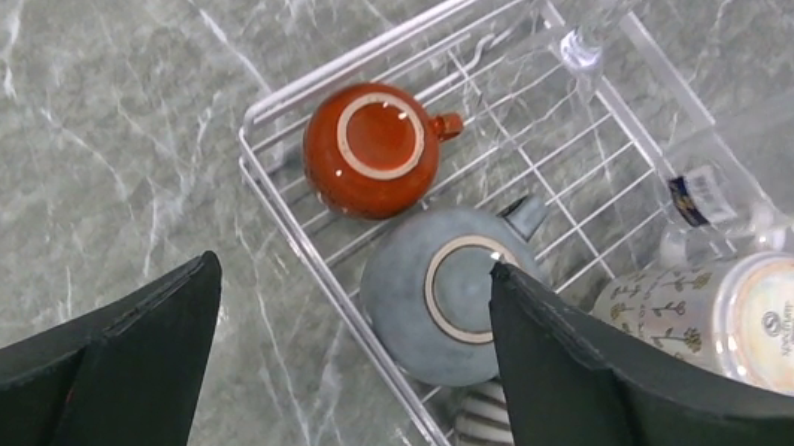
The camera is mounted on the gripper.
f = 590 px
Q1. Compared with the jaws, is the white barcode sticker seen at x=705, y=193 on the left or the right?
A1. Right

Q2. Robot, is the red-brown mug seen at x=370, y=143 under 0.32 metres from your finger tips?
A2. Yes

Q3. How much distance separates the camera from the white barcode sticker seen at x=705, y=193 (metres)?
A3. 0.368 metres

